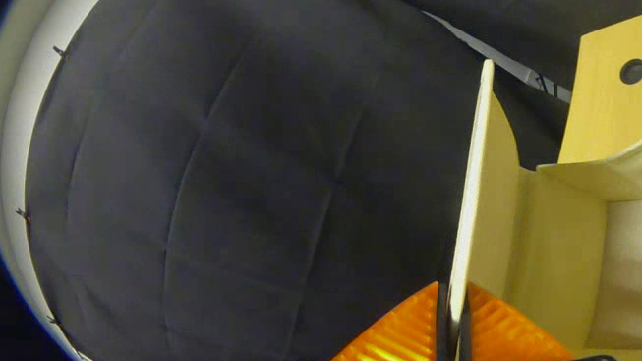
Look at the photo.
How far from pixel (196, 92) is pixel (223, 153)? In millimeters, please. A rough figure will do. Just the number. 179
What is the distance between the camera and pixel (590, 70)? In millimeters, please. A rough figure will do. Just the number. 413
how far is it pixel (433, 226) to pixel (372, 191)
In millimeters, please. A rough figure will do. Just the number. 196
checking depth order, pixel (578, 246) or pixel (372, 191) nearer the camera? pixel (578, 246)
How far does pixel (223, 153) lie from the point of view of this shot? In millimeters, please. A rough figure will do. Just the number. 740
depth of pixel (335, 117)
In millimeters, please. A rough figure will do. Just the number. 756
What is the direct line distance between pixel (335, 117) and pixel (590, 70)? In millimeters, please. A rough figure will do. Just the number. 575
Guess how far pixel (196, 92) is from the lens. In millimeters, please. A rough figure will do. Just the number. 717
